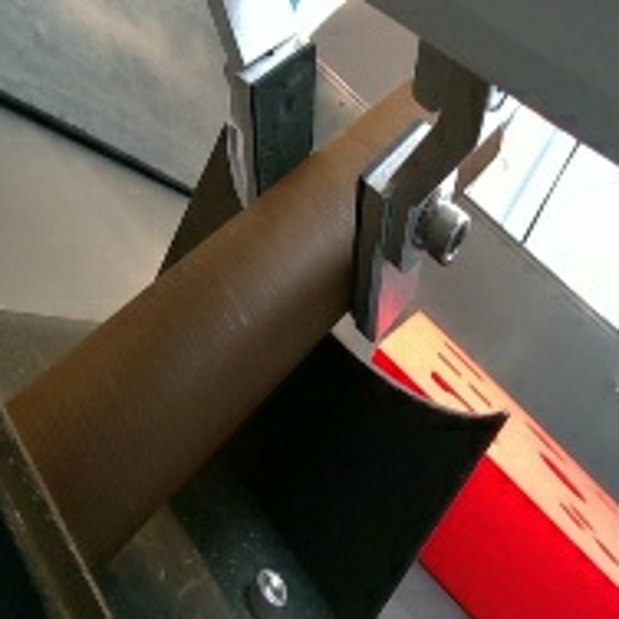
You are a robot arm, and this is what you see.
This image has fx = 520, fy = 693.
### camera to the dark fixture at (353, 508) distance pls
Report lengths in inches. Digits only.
6.0

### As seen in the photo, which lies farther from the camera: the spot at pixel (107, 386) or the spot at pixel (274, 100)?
spot at pixel (274, 100)

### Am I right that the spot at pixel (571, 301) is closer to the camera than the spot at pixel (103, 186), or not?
No

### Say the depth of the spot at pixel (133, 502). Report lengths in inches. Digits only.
4.2

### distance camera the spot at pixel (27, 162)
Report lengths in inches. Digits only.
10.3

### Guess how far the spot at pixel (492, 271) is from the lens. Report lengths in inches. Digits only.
22.2

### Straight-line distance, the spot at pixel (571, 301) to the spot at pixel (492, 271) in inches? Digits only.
3.2

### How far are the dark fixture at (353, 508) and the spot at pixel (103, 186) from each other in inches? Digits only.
9.2

